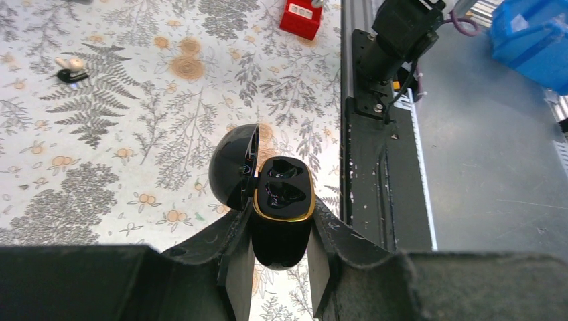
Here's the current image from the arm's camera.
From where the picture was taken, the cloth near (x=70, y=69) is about 0.34 m away.
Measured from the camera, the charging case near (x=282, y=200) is 0.11 m away.
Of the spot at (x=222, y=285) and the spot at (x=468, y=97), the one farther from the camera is the spot at (x=468, y=97).
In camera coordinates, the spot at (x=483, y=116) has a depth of 0.55 m.
